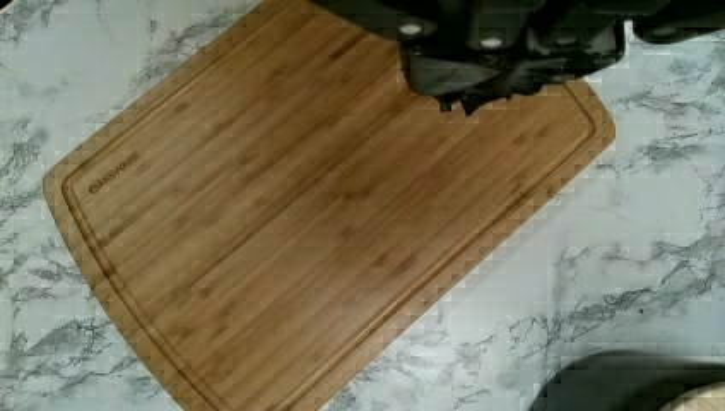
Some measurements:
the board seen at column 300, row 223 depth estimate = 0.432 m
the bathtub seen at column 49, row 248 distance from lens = not visible
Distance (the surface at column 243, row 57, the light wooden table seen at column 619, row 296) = can't see any light wooden table
